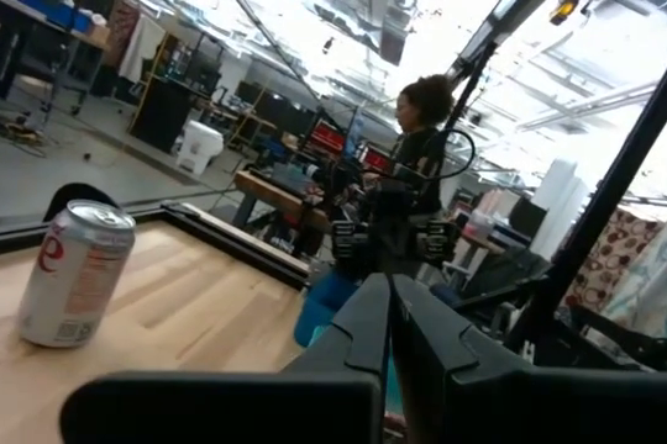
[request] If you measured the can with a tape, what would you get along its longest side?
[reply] Around 130 mm long.
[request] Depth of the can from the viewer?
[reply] Roughly 330 mm.
